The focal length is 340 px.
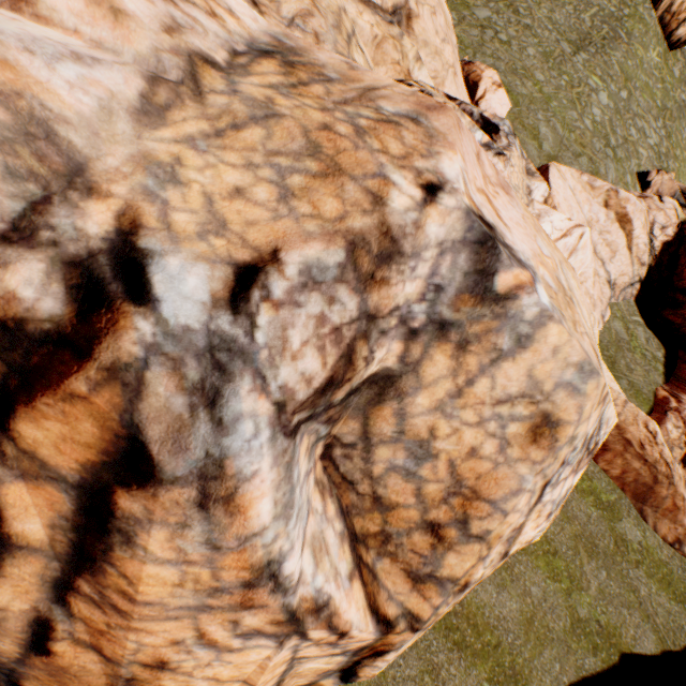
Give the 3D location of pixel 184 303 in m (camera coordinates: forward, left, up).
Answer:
(2.47, 1.14, 0.28)

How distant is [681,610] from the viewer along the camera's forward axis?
9.88m

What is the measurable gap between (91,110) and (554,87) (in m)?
24.6

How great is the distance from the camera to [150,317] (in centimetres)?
239

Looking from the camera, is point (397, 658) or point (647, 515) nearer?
point (397, 658)

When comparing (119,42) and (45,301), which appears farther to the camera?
(119,42)

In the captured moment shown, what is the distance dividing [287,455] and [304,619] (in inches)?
78.1

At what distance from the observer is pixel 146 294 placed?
2418mm

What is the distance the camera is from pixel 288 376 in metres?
2.87

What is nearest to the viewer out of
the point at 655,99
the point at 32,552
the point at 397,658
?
the point at 32,552

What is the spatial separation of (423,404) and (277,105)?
3389mm

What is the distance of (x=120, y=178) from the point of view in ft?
8.73

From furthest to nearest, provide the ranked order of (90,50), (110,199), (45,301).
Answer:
(90,50)
(110,199)
(45,301)

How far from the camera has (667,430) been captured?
13.3 m

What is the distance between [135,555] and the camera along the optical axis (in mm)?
2713

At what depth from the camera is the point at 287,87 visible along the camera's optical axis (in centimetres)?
345

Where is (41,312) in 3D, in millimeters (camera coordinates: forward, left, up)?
(2244, 1974, 200)

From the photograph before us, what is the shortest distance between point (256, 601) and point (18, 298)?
123 inches

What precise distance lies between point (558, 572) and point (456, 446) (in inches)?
341

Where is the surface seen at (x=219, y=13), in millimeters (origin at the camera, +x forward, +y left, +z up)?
(3590, 1296, 3450)

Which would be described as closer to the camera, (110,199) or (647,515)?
(110,199)

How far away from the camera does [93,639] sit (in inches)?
134

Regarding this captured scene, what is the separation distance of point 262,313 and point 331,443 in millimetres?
2105
